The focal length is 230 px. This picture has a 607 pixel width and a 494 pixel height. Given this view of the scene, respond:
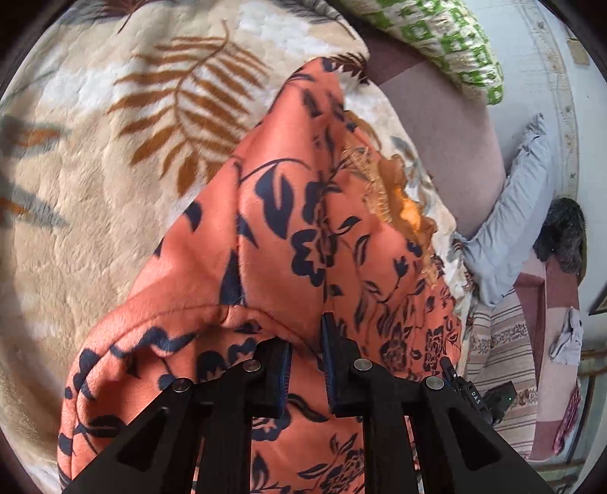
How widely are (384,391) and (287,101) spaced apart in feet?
0.540

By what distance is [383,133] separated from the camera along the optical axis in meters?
0.283

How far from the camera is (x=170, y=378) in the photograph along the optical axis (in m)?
0.086

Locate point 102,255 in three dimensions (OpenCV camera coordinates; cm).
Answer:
(-9.7, 0.0, 8.3)

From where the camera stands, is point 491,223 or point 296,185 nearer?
point 296,185

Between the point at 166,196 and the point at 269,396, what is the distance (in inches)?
4.24

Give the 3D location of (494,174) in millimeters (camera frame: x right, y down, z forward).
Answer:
(518, -226, 467)

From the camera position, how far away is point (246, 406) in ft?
0.205

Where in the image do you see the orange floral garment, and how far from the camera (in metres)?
(288, 236), 0.120 metres

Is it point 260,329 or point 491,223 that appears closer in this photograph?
point 260,329

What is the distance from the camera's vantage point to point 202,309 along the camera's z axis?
0.094 meters

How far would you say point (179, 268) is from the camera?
0.306 feet

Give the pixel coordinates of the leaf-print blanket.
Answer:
[95, 171]

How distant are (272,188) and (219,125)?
0.219 ft

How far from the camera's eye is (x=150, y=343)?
3.10 inches

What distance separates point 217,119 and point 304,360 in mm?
159

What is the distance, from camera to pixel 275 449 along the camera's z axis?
109mm

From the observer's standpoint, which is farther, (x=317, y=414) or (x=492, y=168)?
(x=492, y=168)

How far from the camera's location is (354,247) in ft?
0.611
